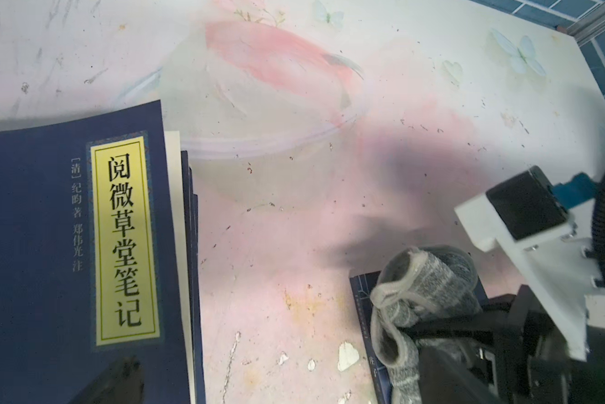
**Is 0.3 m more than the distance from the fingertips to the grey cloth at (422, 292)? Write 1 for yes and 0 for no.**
1

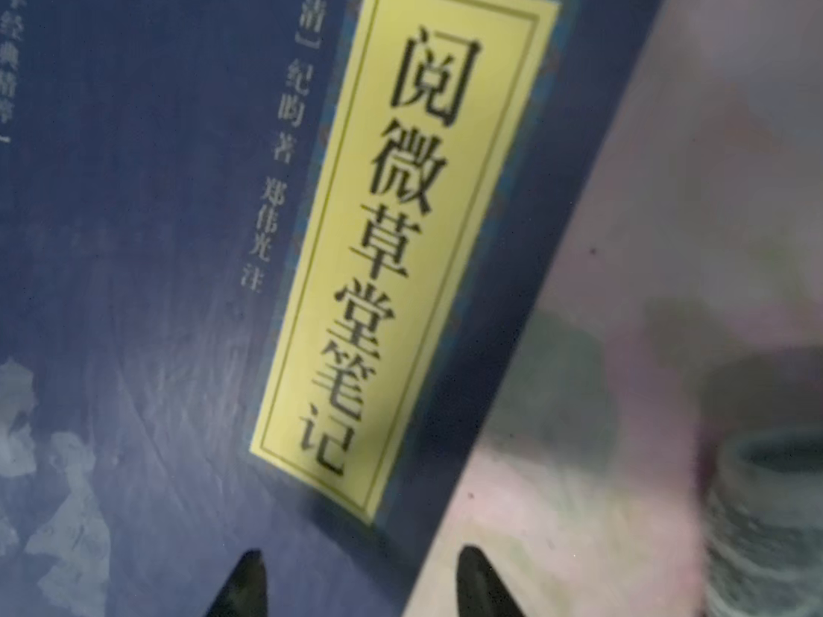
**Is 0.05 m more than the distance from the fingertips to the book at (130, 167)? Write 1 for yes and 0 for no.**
0

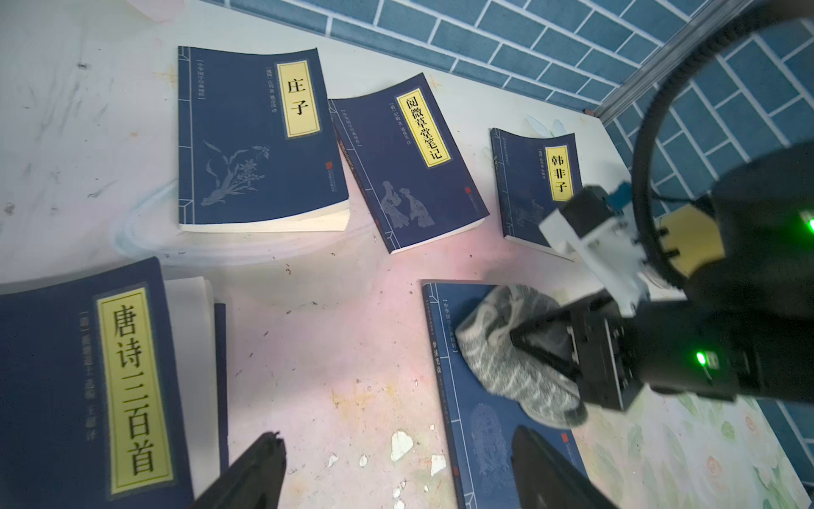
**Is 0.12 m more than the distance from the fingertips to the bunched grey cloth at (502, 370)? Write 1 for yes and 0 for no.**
0

